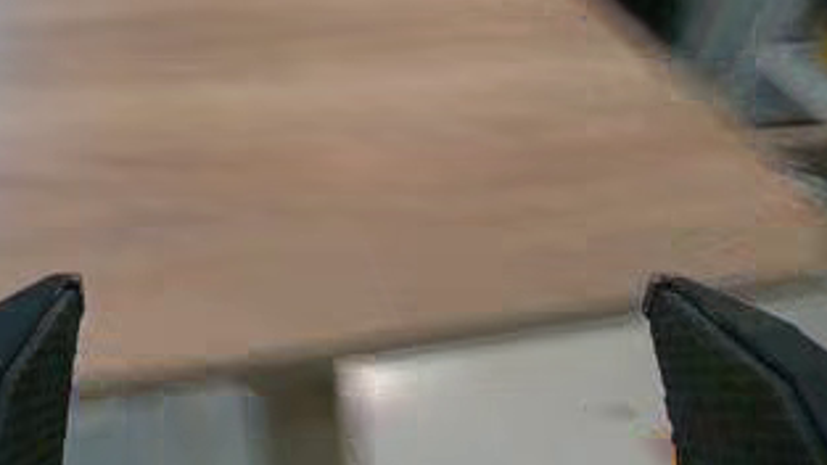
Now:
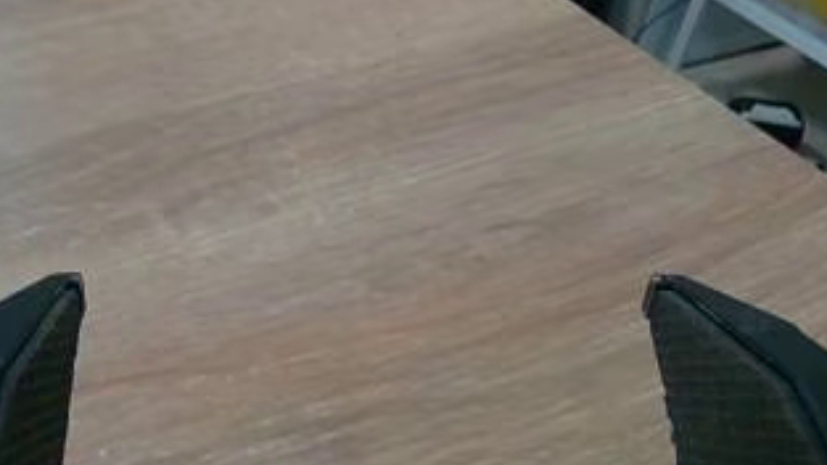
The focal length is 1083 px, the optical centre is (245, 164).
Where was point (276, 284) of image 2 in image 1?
[288, 132]
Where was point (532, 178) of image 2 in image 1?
[506, 98]
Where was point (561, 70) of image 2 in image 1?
[553, 30]
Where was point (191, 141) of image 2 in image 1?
[241, 30]
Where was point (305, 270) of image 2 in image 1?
[312, 128]
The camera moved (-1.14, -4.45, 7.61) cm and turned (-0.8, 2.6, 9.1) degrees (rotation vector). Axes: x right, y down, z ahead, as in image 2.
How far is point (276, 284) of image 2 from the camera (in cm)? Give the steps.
Match in image 1: (288, 132)
Lens distortion: small
Corrected for the turn = (288, 132) rotated by (0.8, -2.6, -9.1) degrees = (232, 114)
Disparity in y = 114 - 284 = -170 px
Pixels from centre = 114 - 164 = -50 px
Depth = (focal length · move down - pixels from centre · move ahead) / disparity = (1083 · (-4.45) - (-50) · 7.61) / (-170) = (-4819.35 - (-380.5)) / (-170) = -4438.85 / (-170) = 26.1 cm
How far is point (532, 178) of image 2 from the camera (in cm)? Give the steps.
Match in image 1: (506, 98)
Lens distortion: small
Corrected for the turn = (506, 98) rotated by (0.8, -2.6, -9.1) degrees = (440, 47)
Disparity in y = 47 - 178 = -131 px
Pixels from centre = 47 - 164 = -117 px
Depth = (focal length · move down - pixels from centre · move ahead) / disparity = (1083 · (-4.45) - (-117) · 7.61) / (-131) = (-4819.35 - (-890.37)) / (-131) = -3928.98 / (-131) = 30.0 cm
